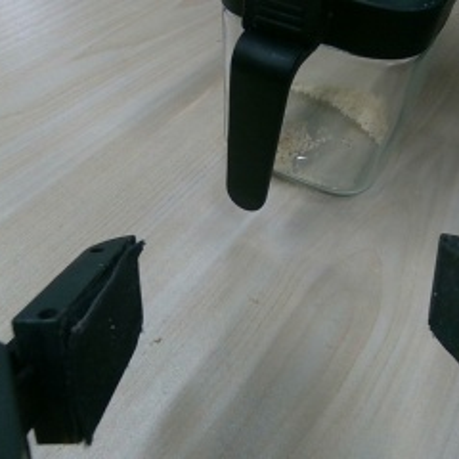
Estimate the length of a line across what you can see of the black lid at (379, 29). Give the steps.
True span ≈ 3.4 cm
Endpoints: (326, 29), (438, 29)
Apparent span = 438 − 326 = 112 px
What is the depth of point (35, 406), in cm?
6.6
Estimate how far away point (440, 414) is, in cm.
12.8
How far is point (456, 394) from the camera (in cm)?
13.2
